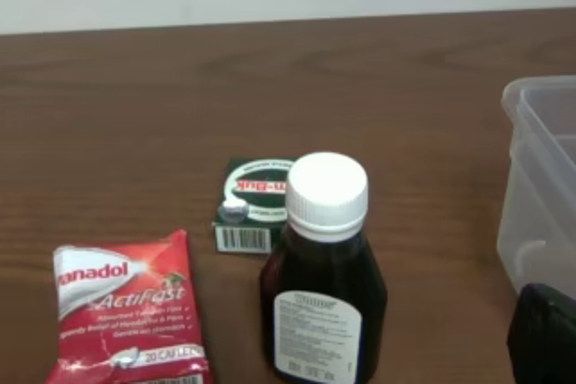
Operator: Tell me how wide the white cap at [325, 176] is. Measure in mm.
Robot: About 29 mm
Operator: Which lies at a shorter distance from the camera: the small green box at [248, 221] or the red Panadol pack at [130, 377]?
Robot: The red Panadol pack
